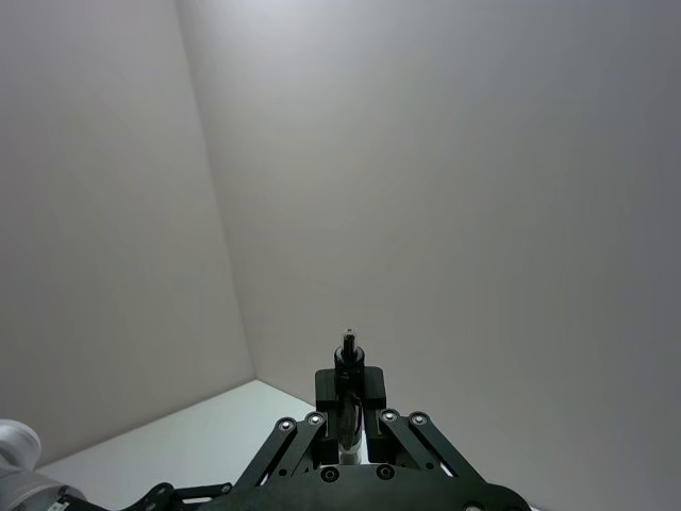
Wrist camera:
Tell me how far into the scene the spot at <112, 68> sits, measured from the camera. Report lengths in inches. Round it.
Close to 28 inches.
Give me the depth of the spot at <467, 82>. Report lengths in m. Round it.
It's about 0.40 meters away.
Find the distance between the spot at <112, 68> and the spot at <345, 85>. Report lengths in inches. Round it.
Roughly 18 inches in a straight line.
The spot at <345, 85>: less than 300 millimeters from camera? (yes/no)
No.
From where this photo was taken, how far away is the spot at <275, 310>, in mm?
About 813 millimeters from the camera.
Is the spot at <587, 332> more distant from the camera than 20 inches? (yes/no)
No.
